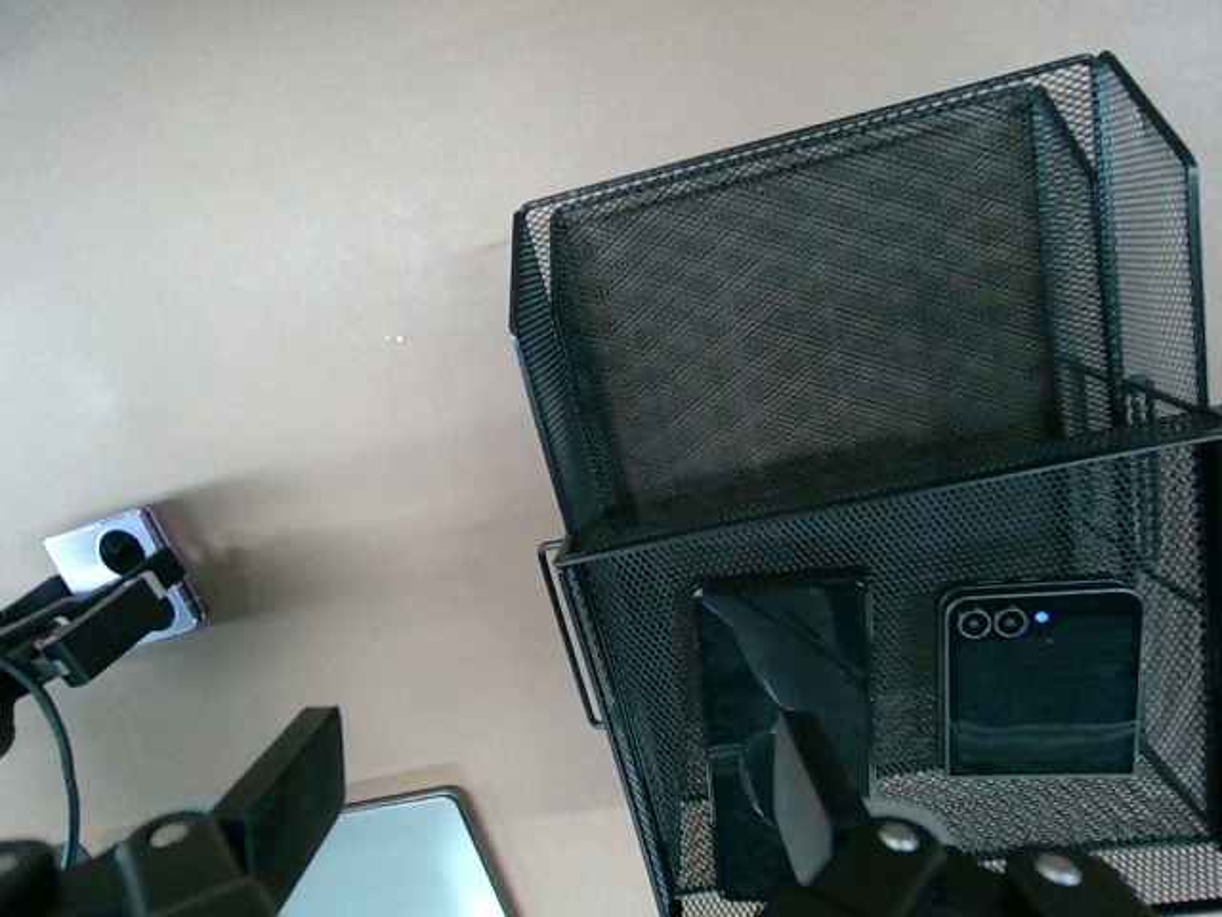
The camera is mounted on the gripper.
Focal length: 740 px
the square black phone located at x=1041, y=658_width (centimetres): 7
